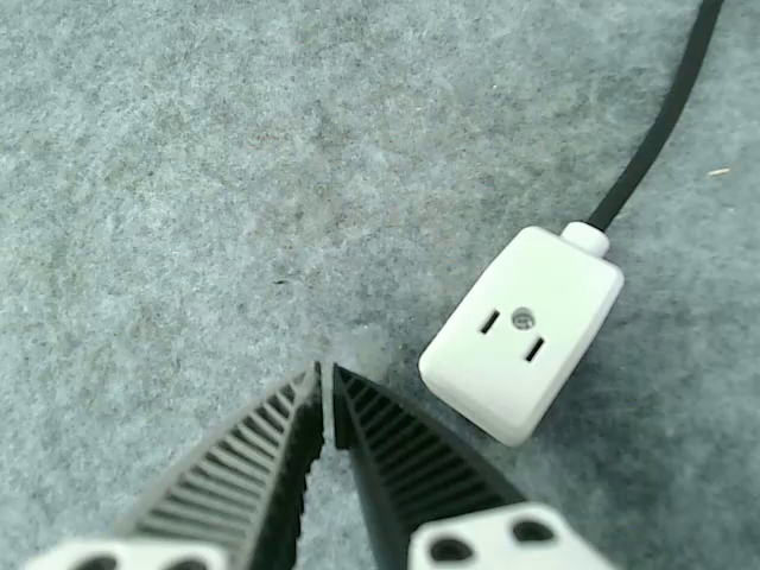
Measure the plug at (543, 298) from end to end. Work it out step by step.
Physical span ≈ 5.7 cm
Edge pixels: (462, 414), (593, 228)
Span in pixels = √((593 - 462)² + (414 - 228)²) = 228 px
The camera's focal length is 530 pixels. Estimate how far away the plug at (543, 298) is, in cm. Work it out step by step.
Distance from the camera = focal length × physical span / span in pixels = 530 × 5.7 / 228 = 13.2 cm
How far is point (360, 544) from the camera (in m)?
0.143
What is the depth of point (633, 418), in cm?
13.5
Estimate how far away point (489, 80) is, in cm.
16.7
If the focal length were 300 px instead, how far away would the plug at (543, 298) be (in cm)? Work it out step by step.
Distance from the camera = focal length × physical span / span in pixels = 300 × 5.7 / 228 = 7.5 cm
